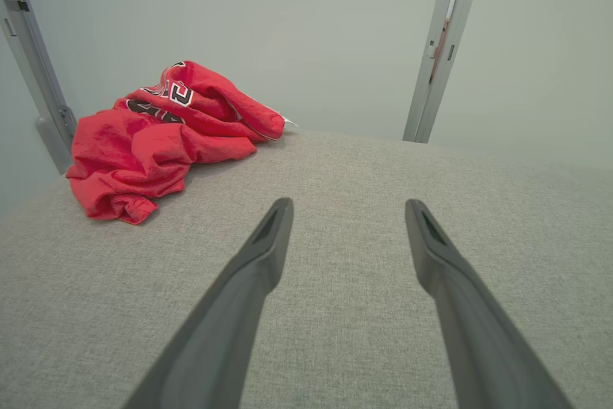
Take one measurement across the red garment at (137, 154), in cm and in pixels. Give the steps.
Physical size ≈ 20.1 cm
Edge pixels: (74, 193), (240, 91)
Size in the image = √((240 - 74)² + (193 - 91)²) = 195 px
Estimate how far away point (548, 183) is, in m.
0.396
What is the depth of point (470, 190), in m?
0.352
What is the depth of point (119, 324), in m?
0.182
